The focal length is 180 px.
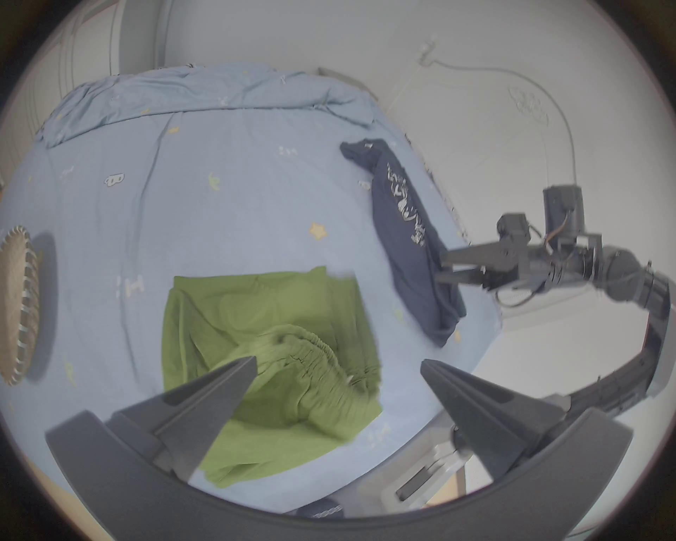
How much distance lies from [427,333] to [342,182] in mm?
418

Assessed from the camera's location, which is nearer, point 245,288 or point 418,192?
point 245,288

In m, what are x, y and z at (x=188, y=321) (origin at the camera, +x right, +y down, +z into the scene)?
(-0.191, 0.066, 0.189)

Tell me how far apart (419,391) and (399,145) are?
0.940 metres

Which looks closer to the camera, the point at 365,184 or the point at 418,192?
the point at 365,184

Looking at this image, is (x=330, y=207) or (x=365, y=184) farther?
(x=365, y=184)

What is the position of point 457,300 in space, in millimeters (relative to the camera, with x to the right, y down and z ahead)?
(310, 80, 419)

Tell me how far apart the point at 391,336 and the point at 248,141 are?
548 millimetres

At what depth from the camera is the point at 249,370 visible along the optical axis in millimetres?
83

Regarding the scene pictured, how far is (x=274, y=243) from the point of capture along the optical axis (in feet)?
0.987

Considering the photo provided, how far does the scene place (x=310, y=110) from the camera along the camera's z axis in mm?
534

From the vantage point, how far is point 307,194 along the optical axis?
1.222 ft

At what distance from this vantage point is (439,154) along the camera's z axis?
70.6 cm

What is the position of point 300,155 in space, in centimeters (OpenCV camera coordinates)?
(-9.6, -29.2, 41.1)

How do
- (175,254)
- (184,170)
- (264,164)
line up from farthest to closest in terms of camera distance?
(264,164) > (184,170) > (175,254)

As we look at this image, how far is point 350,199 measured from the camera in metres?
0.427

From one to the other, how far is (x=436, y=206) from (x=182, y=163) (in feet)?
2.607

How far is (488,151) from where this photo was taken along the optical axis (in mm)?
514

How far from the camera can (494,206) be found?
1.829 ft

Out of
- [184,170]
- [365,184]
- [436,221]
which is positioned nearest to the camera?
[184,170]

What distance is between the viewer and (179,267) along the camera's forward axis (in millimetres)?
218

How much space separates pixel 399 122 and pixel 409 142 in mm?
197

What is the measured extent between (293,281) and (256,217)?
5.45 inches
